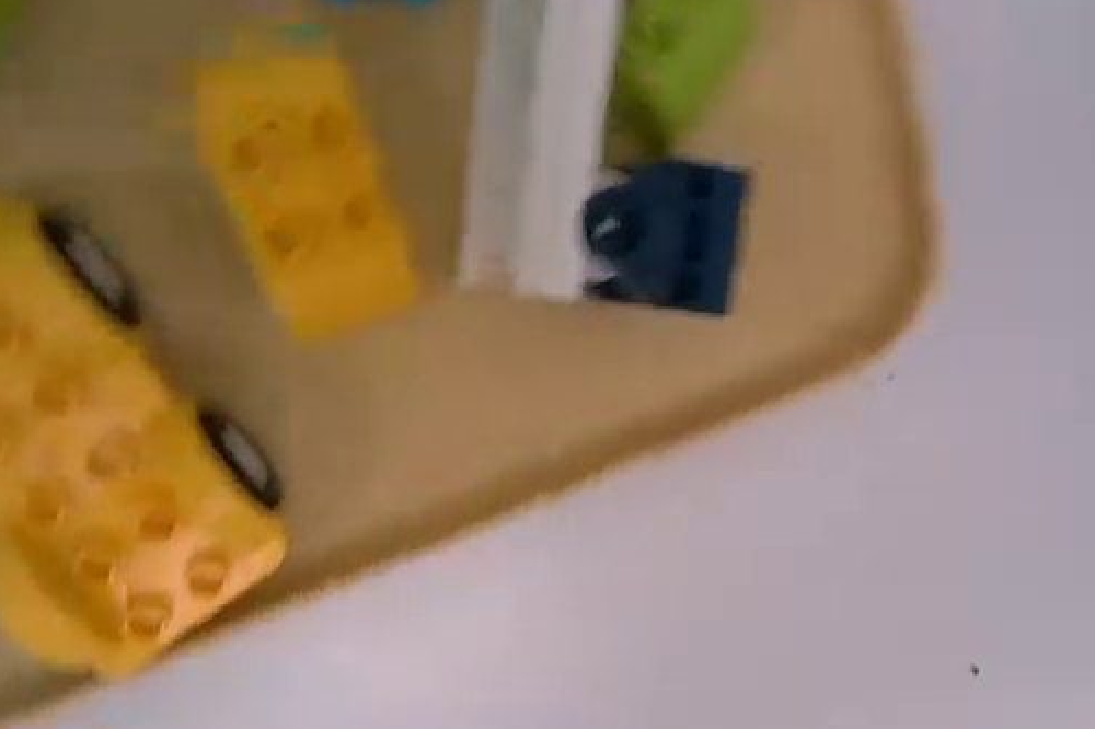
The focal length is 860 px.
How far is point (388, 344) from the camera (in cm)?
20.8
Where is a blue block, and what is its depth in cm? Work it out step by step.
Pixel: (666, 228)
Endpoints: (650, 303), (671, 160)
Size in pixels = sqrt((671 - 650)^2 + (303 - 160)^2) = 145 px
Actual size: about 3.1 cm
Depth = focal length * actual size / size in pixels = 860 * 3.1 / 145 = 18.4 cm
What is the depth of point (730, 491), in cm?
24.1
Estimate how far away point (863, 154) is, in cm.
22.4
